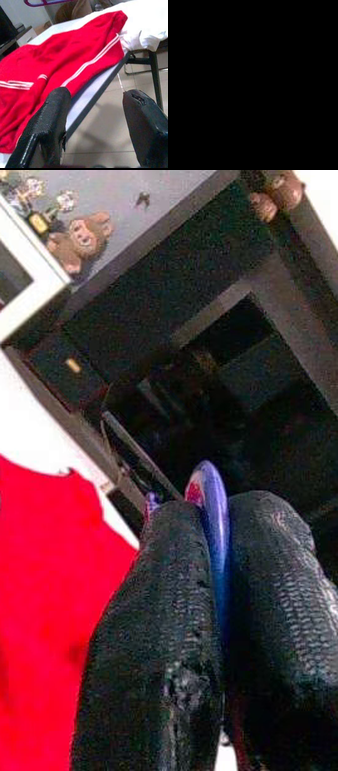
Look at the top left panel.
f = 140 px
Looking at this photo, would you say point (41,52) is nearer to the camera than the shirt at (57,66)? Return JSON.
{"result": false}
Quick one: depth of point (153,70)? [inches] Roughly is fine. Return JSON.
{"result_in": 25}
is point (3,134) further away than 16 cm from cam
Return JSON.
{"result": true}
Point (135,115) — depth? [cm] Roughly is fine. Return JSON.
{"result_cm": 8}
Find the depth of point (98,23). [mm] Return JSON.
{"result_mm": 364}
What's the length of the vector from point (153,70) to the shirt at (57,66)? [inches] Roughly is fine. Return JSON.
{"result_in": 19}
